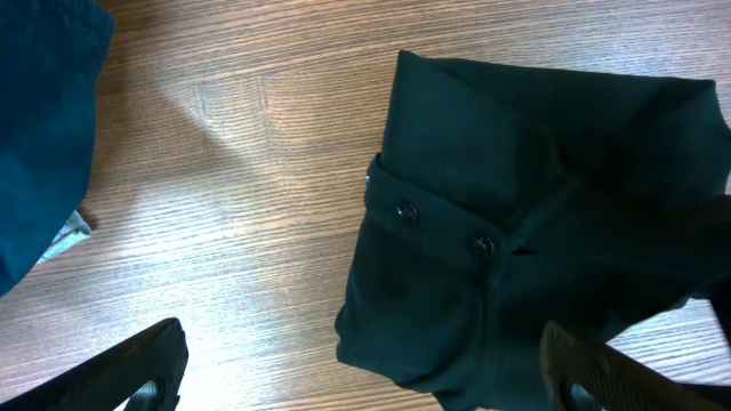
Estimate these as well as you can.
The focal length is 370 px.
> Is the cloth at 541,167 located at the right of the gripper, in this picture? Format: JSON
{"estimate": true}
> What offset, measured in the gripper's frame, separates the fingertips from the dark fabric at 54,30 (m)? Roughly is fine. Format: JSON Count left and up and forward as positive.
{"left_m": 0.13, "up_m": 0.07, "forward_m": 0.10}
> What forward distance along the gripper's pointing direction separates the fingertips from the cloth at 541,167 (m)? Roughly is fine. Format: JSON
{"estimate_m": 0.10}
